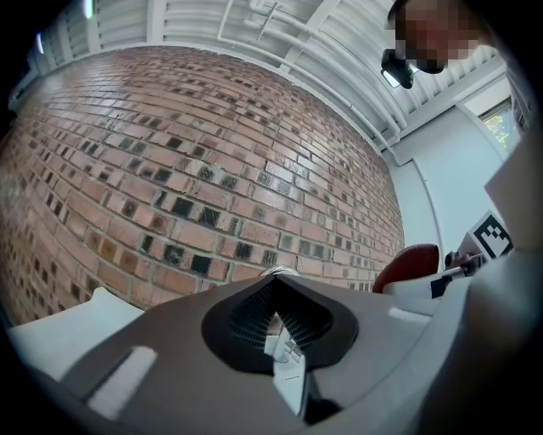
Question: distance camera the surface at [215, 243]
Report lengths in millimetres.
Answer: The surface at [215, 243] is at a depth of 313 millimetres.

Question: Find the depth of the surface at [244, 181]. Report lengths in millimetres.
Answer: Seen from the camera, the surface at [244, 181] lies at a depth of 393 millimetres.

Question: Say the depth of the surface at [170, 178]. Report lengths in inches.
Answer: The distance between the lens and the surface at [170, 178] is 11.8 inches.

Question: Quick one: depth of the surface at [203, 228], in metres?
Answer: Measured from the camera, the surface at [203, 228] is 0.309 metres away.

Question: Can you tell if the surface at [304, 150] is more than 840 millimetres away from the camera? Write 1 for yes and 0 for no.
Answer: 0

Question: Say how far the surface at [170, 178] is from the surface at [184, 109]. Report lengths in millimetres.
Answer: In the real scene, the surface at [170, 178] and the surface at [184, 109] are separated by 330 millimetres, point to point.

